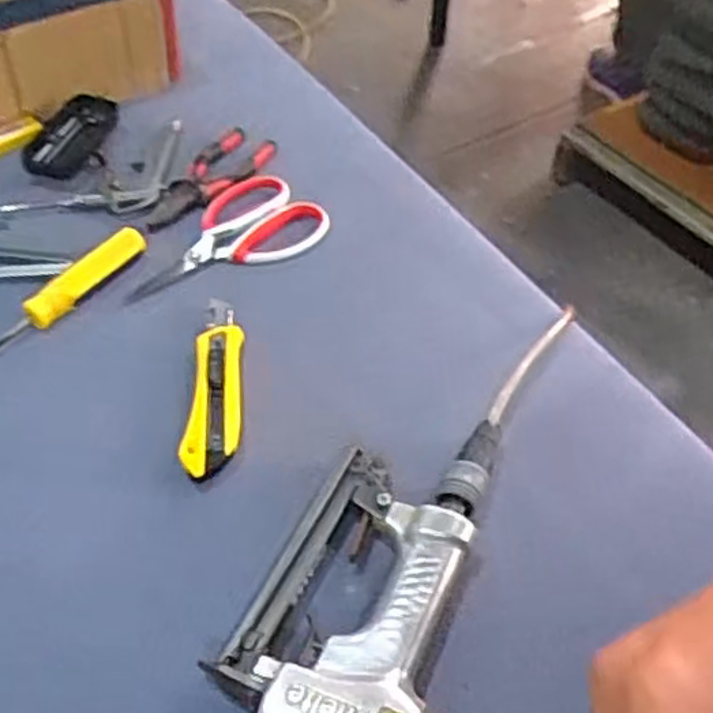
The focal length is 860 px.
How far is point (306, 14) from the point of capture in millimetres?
2612

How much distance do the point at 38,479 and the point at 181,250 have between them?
243mm

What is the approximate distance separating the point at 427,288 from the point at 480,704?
352 millimetres

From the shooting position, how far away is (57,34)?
0.808 m

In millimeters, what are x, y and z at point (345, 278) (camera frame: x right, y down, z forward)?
(-10, -62, 719)

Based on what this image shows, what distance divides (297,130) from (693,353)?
1.142 metres

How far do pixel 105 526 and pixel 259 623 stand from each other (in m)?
0.134

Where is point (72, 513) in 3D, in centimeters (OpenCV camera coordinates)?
(-18.7, 10.3, 54.7)

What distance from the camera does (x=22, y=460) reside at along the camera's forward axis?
577 millimetres

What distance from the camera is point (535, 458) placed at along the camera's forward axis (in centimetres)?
59.4

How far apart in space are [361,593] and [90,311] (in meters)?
0.316

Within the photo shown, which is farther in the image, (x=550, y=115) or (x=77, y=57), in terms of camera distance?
(x=550, y=115)

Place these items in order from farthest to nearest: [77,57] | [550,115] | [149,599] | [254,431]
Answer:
[550,115]
[77,57]
[254,431]
[149,599]

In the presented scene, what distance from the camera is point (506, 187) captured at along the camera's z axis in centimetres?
198.9

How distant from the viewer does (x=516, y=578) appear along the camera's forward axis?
54.3cm

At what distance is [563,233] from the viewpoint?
1.902m

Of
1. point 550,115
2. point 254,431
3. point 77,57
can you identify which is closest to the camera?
point 254,431

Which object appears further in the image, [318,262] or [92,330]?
[318,262]

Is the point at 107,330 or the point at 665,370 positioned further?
the point at 665,370

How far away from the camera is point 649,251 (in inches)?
71.88

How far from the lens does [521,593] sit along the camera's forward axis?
53.7 centimetres

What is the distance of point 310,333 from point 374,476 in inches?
6.49

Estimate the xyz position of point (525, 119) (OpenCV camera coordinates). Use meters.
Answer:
(0.427, -0.601, 2.331)
